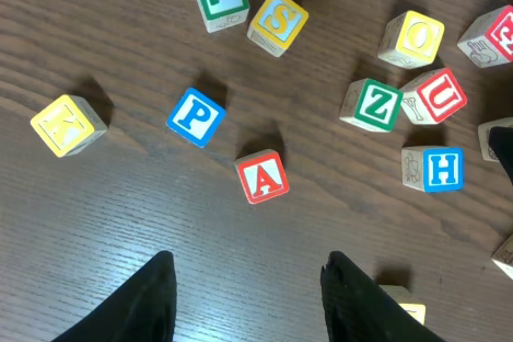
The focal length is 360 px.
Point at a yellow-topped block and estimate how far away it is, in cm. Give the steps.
Pixel: (410, 43)
Edges: (401, 67), (421, 15)
Apparent size = sqrt((421 - 401)^2 + (67 - 15)^2) = 56 px
Real size ≈ 3.8 cm
Depth = focal length * real size / apparent size = 360 * 3.8 / 56 = 24.4 cm
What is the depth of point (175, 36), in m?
0.262
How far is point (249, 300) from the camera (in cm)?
27.7
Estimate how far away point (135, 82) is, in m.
0.261
